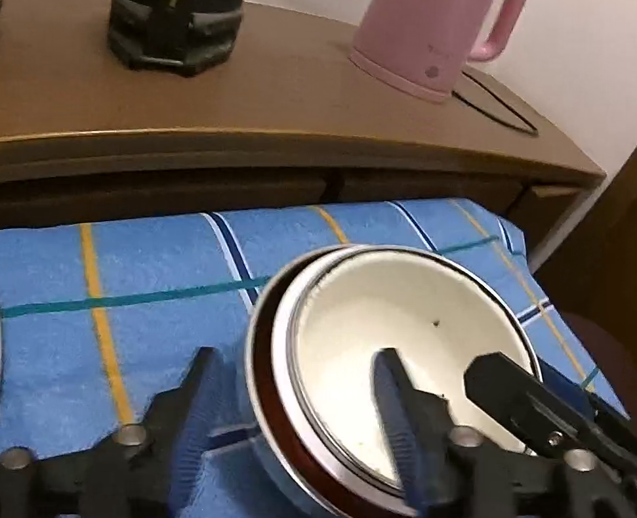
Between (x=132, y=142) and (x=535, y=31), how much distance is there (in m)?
0.95

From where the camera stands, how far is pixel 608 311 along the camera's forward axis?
0.71 metres

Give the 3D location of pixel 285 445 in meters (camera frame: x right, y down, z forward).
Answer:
(-0.009, 0.054, 0.108)

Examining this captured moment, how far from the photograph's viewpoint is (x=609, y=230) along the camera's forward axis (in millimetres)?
693

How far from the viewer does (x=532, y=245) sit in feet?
2.51

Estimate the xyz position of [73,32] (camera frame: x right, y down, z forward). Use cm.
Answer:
(-21.8, -20.6, 27.3)

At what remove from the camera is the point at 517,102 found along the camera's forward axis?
2.412 ft

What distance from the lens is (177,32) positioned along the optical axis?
23.9 centimetres

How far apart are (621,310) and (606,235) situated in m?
0.17

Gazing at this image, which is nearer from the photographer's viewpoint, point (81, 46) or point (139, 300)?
point (139, 300)

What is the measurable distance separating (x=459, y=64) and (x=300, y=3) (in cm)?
30.5

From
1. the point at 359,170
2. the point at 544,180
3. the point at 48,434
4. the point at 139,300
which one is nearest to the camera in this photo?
the point at 48,434

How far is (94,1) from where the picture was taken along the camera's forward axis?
1.139 ft

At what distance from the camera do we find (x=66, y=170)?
19.2 centimetres

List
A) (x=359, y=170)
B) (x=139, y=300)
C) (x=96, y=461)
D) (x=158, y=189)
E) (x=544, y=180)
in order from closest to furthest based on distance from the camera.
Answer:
(x=96, y=461) → (x=139, y=300) → (x=158, y=189) → (x=359, y=170) → (x=544, y=180)

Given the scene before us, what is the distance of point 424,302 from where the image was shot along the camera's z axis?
0.606 ft

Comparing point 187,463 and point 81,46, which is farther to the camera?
point 81,46

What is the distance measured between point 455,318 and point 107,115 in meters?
0.22

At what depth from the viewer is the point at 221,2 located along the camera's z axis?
251 millimetres

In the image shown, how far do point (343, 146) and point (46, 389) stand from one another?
246 millimetres

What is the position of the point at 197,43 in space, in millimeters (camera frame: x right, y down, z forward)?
(-88, -160, 258)

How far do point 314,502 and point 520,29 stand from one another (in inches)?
41.17

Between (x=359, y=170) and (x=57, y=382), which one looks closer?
(x=57, y=382)
